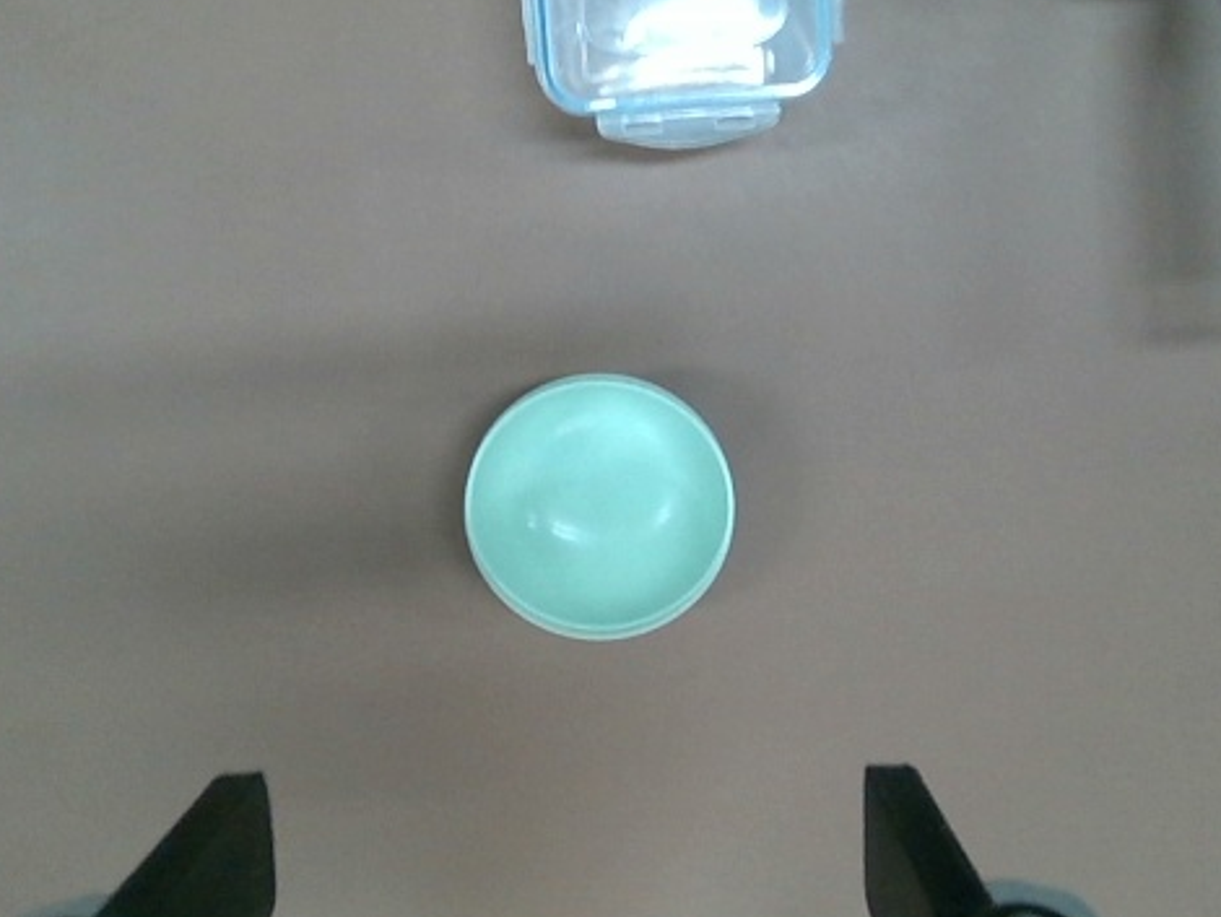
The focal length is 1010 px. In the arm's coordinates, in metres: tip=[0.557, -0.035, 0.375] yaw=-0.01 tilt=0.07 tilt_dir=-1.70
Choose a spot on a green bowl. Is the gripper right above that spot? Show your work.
Green bowl: pixel (596, 481)
Spot straight below the gripper: (613, 403)
Offset right in the image ≈ -0.010 m
Offset up in the image ≈ -0.044 m
Image right, in the arm's axes = (cos(yaw), sin(yaw)) = (cos(-0.01), sin(-0.01)) = (1.000, -0.010)
Image up, in the arm's axes = (-sin(yaw), cos(yaw)) = (0.010, 1.000)
Move = offset right × image right + offset up × image up = -0.010 × (1.000, -0.010) + (-0.044) × (0.010, 1.000) = (-0.010, -0.044) m
Goal = tip + move = (0.557, -0.035) + (-0.010, -0.044) = (0.547, -0.079) m
Length of the move = √((-0.010)² + (-0.044)²) = 0.045 m
Lined up (within 0.02 m)? 0.045 ≥ 0.02, so no
